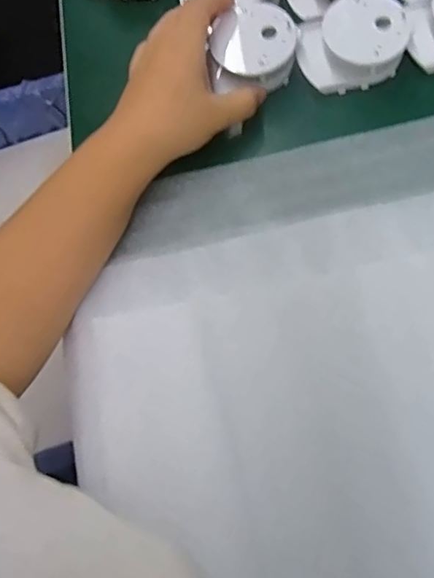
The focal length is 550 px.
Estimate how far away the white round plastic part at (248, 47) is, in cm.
41.7
